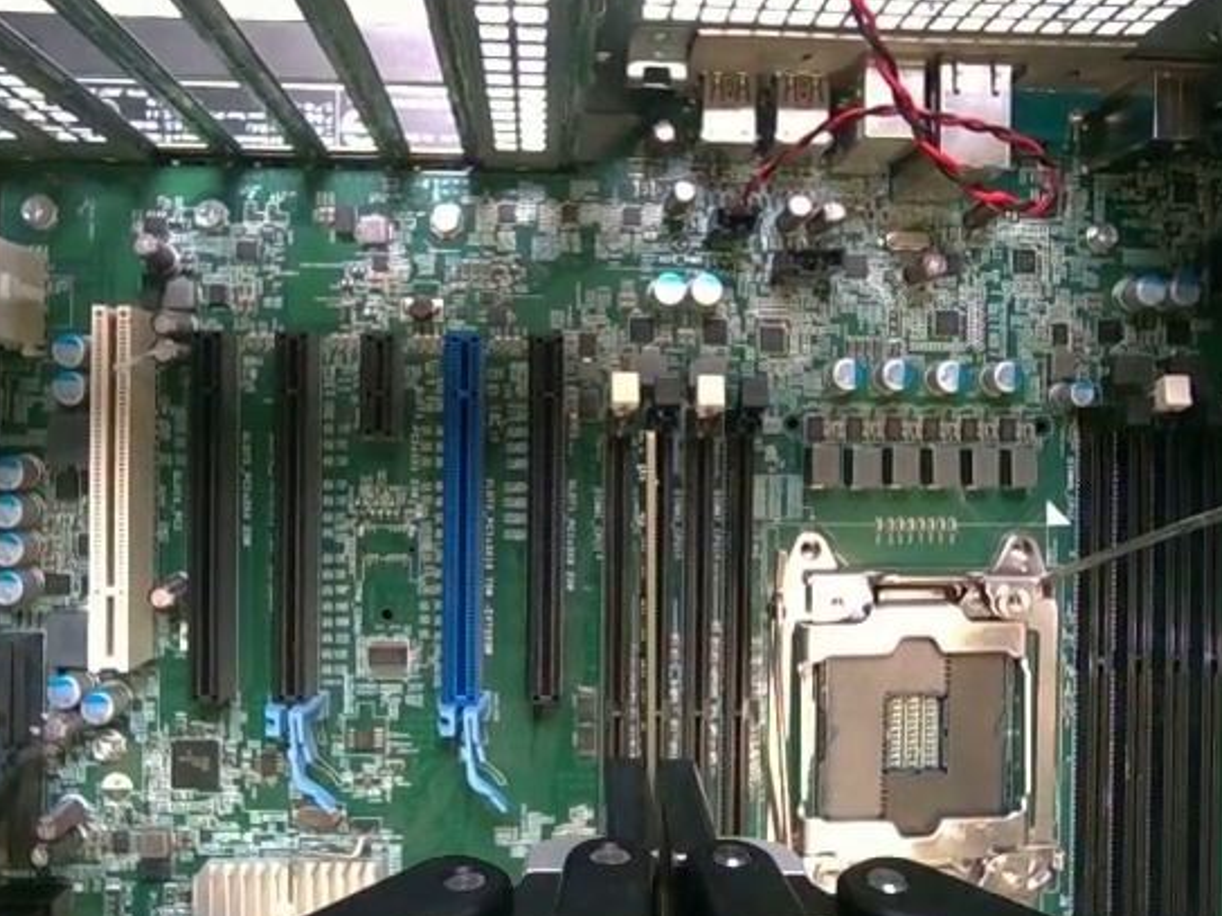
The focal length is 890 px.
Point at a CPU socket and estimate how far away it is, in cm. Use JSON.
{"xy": [914, 680], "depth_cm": 22.8}
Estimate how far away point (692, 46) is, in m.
0.196
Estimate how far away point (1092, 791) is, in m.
0.228
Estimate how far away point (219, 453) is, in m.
0.218
